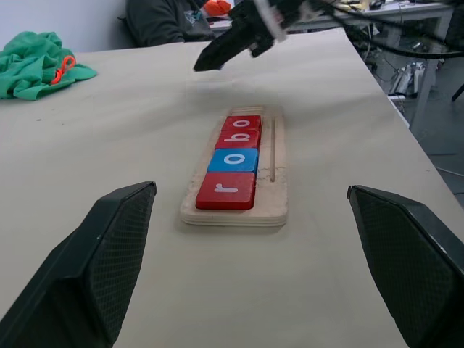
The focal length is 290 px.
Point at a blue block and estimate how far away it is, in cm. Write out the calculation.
Pixel: (228, 159)
Opposite edges: (211, 159), (258, 161)
Apparent size = √((258 − 211)² + (161 − 159)²) = 47 px
True size ≈ 3.3 cm
Distance from the camera = focal length × true size / apparent size = 290 × 3.3 / 47 = 20.4 cm
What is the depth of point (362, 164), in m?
0.20
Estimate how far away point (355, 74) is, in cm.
37.3
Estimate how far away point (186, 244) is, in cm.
15.6
